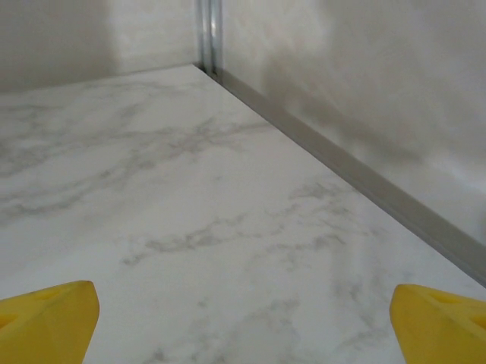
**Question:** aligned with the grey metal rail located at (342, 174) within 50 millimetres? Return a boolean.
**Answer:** False

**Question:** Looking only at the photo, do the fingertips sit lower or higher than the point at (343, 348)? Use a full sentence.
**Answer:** In the photo, the fingertips appear higher than the point at (343, 348).

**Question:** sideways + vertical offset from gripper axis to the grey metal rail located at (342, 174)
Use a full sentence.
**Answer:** Move the gripper 93 millimetres to the right and 39 millimetres down.

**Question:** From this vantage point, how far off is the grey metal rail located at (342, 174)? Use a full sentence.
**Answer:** The camera's distance to the grey metal rail located at (342, 174) comes out to 288 millimetres.

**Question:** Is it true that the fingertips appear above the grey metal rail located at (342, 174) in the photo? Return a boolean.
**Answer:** False.

